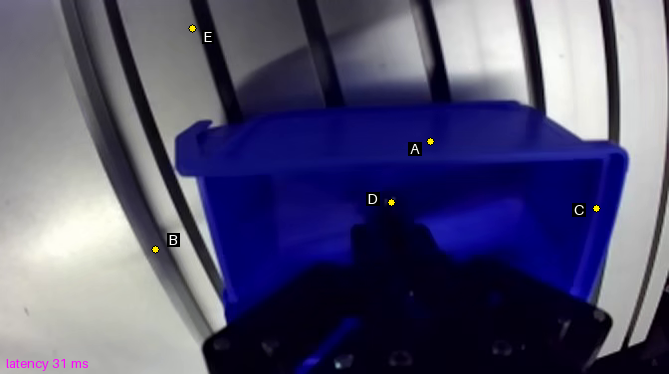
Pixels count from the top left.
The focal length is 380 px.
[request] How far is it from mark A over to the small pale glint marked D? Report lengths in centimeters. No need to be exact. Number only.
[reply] 7
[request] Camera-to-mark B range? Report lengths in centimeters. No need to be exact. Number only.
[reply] 22
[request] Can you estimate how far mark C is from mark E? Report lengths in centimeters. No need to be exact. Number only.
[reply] 19
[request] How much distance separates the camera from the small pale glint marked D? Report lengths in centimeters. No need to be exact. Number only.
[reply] 19
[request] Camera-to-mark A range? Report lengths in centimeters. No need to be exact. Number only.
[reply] 12
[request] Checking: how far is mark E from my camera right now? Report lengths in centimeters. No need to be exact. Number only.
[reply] 17
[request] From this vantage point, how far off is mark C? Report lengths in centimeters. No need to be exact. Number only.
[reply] 11
